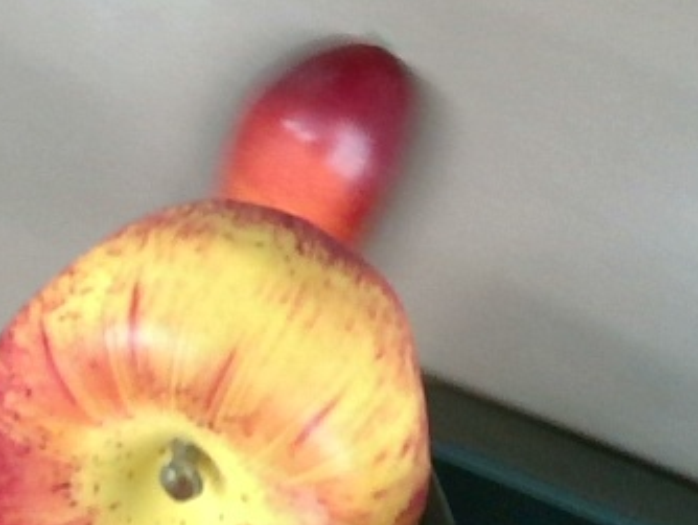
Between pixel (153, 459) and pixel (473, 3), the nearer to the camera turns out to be pixel (153, 459).
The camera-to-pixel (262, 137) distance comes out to 30 cm.
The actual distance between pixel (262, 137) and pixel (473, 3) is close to 11 cm.
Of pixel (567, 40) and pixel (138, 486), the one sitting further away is pixel (567, 40).
